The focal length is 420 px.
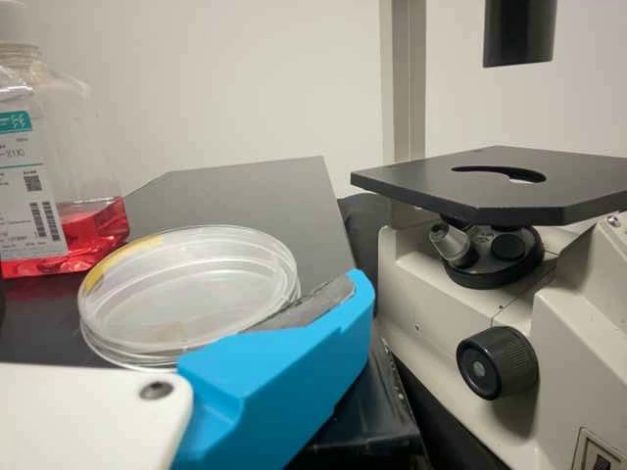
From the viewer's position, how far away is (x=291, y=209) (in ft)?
1.32

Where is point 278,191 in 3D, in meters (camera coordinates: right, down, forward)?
(-0.040, -0.048, 0.481)

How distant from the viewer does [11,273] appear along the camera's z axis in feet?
0.96

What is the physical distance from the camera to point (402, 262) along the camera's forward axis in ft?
1.40

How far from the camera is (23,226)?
28.1 cm

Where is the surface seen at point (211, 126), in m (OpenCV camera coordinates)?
(-0.262, -0.273, 1.086)

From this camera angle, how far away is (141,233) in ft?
1.24

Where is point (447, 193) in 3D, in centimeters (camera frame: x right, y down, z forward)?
(9.4, -2.9, 30.2)

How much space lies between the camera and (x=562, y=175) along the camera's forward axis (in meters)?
0.32

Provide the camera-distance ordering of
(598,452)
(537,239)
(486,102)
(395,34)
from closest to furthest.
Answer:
(598,452) < (537,239) < (395,34) < (486,102)

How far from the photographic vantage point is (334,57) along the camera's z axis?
1068 mm

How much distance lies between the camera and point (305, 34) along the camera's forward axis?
1.04 meters

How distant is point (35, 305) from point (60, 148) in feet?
0.33

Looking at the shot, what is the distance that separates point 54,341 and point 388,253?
31.1cm

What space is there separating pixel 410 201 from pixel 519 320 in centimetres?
11.5

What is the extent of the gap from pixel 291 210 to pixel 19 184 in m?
0.21

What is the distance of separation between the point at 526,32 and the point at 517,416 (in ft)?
0.89

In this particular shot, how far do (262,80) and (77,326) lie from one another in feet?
3.10

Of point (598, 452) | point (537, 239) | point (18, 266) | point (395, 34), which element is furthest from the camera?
point (395, 34)

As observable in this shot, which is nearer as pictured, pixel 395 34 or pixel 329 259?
pixel 329 259

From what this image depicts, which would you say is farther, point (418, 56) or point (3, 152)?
point (418, 56)

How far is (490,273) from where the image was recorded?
0.34m

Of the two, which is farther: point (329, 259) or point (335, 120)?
point (335, 120)
